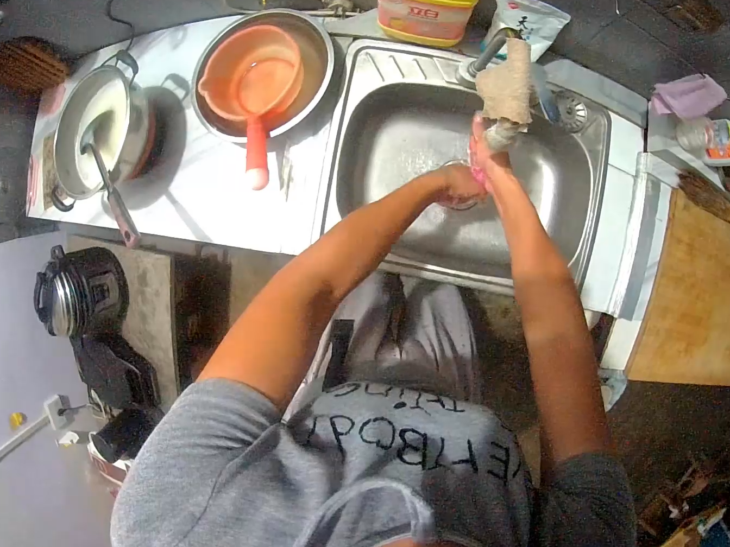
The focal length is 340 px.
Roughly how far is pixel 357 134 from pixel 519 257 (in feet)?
1.242

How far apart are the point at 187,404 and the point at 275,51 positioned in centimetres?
57.5

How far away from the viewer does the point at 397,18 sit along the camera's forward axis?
1.345 feet

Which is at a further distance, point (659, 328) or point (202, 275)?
point (202, 275)

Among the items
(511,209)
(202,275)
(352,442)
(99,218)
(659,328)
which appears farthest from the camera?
(202,275)

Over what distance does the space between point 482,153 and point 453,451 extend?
1.331 ft

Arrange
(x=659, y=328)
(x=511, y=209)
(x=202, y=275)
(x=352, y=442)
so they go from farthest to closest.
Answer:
(x=202, y=275)
(x=659, y=328)
(x=511, y=209)
(x=352, y=442)

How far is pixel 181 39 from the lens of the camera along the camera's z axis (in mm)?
536

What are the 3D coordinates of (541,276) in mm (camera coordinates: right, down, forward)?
(206, 3, 355)

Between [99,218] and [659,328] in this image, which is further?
[99,218]

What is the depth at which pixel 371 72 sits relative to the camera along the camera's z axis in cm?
51.5

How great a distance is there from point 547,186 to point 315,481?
0.709m

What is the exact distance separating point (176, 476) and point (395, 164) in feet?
2.210

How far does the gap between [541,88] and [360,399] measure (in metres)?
0.507

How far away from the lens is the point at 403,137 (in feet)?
2.243

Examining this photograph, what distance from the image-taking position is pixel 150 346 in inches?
37.92

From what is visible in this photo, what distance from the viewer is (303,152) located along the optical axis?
0.563 m

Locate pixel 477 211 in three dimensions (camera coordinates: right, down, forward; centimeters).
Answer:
(24.5, -13.7, 69.9)

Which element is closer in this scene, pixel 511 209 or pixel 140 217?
pixel 511 209

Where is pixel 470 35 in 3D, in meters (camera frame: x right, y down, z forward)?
(0.174, -0.399, 0.432)

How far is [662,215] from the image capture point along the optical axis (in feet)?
1.634

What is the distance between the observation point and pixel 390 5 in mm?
384

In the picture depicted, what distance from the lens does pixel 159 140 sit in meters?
0.582
